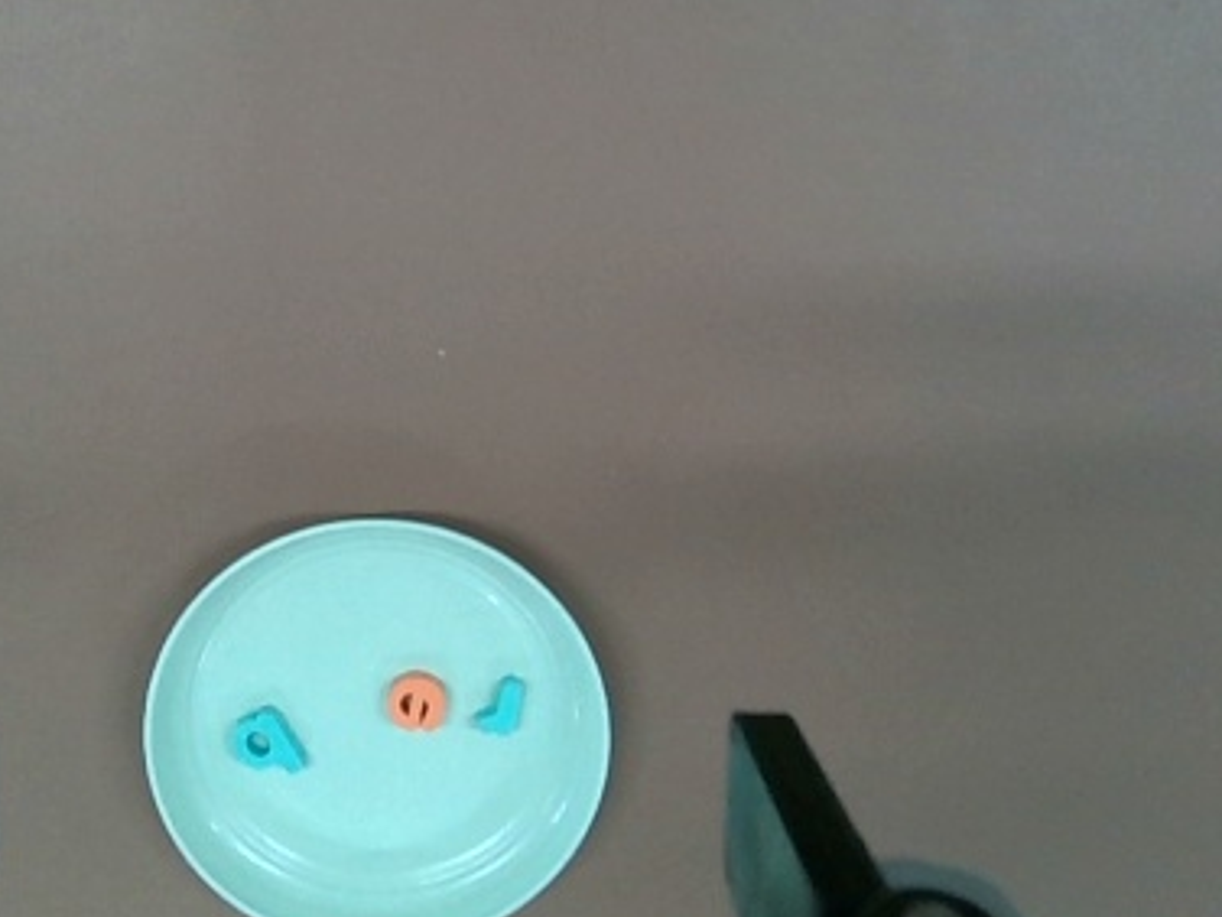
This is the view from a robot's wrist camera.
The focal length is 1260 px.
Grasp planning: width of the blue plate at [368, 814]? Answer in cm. 19.7 cm
